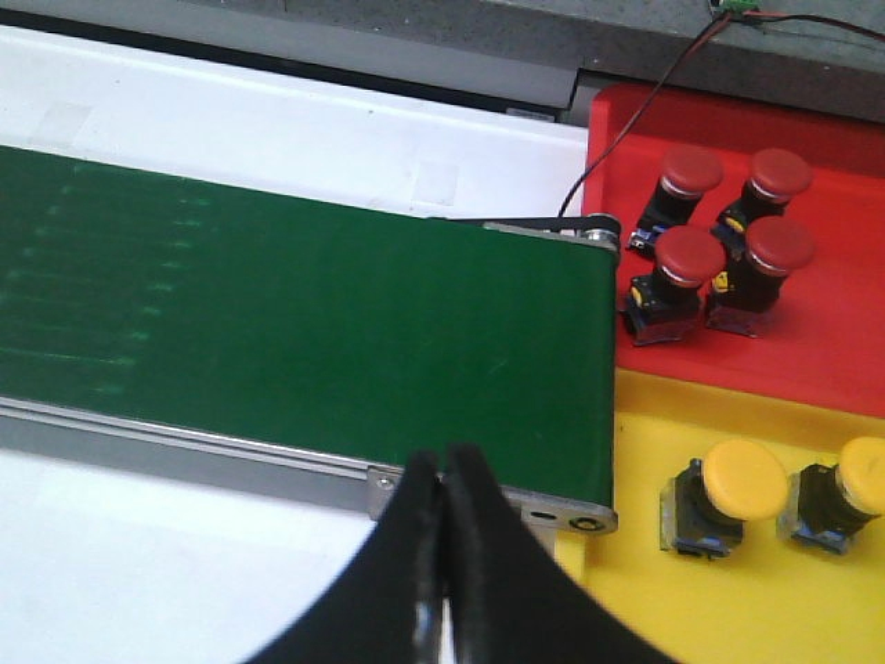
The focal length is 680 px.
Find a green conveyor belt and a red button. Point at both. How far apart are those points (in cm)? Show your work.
Green conveyor belt: pixel (170, 300), depth ≈ 34.2 cm
Red button: pixel (689, 255), depth ≈ 37.1 cm
Gap across the image ≈ 27.1 cm
Depth gap = 37.1 − 34.2 = 2.9 cm
Distance = √(gap across the image² + depth gap²) = √(27.1² + 2.9²) = 27.3 cm
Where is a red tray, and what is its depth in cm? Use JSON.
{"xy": [819, 356], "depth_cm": 43.1}
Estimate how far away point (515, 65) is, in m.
0.513
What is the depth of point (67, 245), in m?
0.357
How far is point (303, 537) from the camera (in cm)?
35.2
